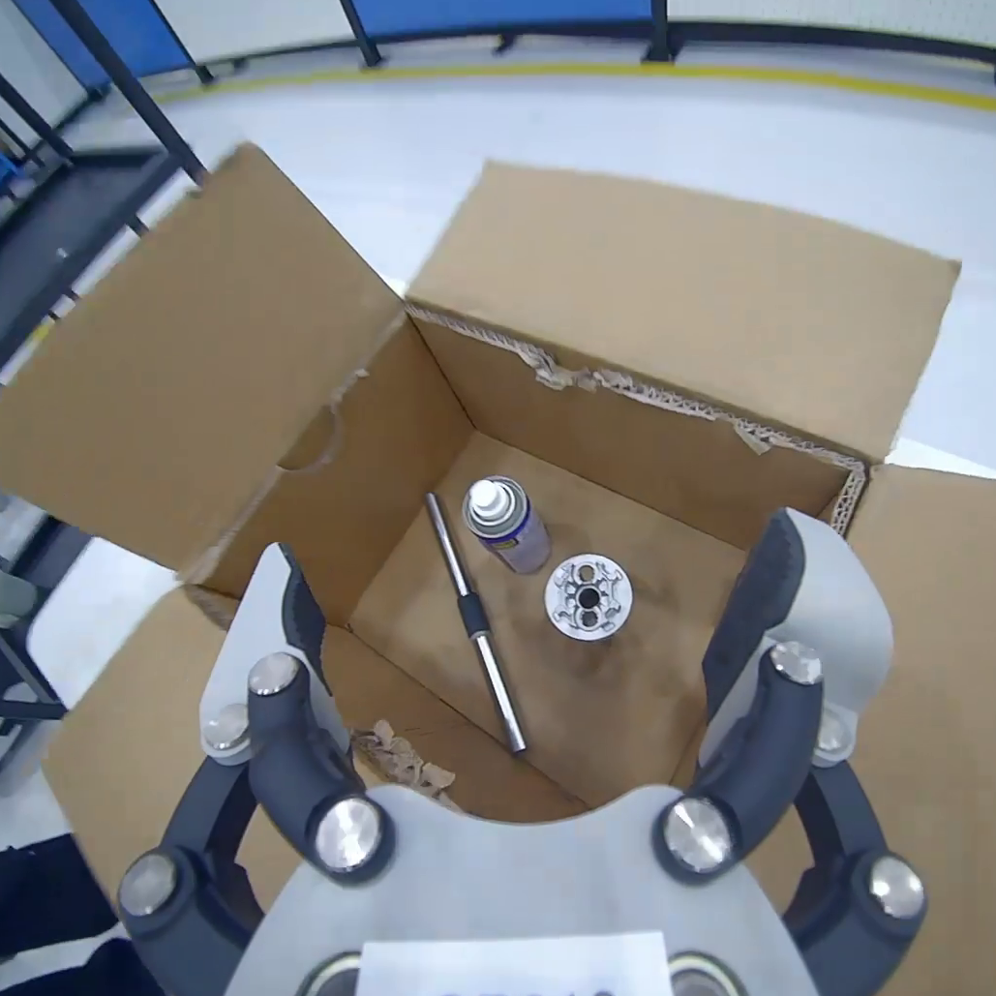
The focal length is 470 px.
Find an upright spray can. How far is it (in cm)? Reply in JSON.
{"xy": [504, 524], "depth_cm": 29.6}
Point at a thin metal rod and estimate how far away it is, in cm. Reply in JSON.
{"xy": [476, 622], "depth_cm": 36.5}
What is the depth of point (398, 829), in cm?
6.1
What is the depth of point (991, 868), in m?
0.138
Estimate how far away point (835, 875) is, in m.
0.067
